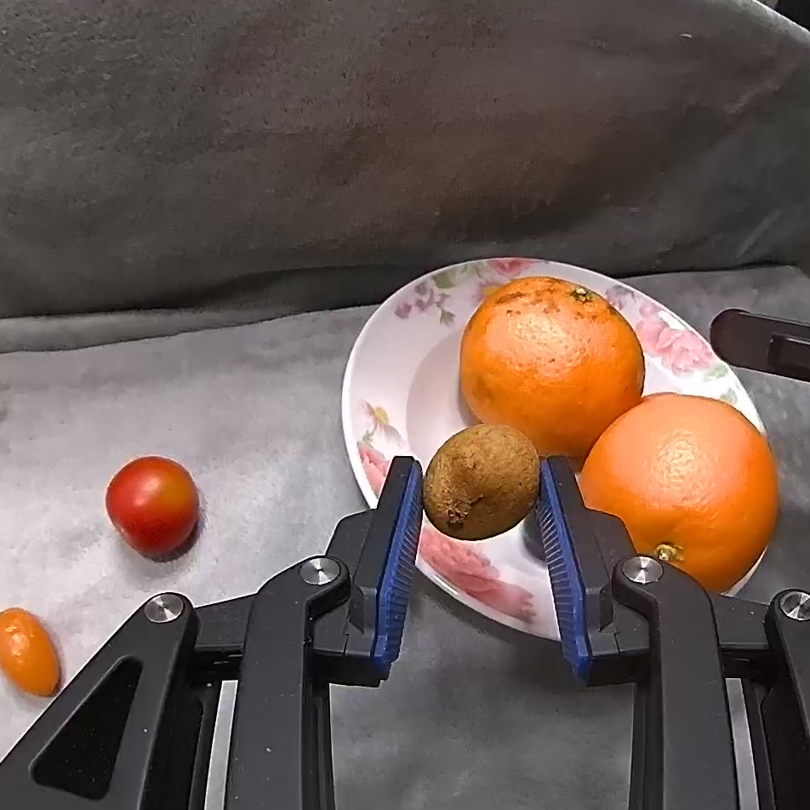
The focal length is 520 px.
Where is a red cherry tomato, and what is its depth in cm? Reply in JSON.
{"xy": [152, 504], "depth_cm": 13.3}
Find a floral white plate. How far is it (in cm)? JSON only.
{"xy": [396, 367], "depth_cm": 19.9}
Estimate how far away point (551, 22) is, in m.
0.183
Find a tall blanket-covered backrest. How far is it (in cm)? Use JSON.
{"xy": [322, 94], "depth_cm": 16.4}
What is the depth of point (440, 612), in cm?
15.5
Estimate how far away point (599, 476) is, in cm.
14.0
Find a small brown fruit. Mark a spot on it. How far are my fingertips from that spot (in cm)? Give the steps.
Where the fingertips would meet: at (480, 472), depth ≈ 13.1 cm
Small brown fruit: at (481, 482), depth ≈ 11.1 cm
Ahead = object depth - fingertip depth = 11.1 - 13.1 = -2.0 cm
Right of the fingertips ≈ 0.0 cm
Down from the fingertips ≈ -0.3 cm
Straight-line distance = √(ahead² + right² + down²) = √((-2.0)² + 0.0² + (-0.3)²) = 2.0 cm
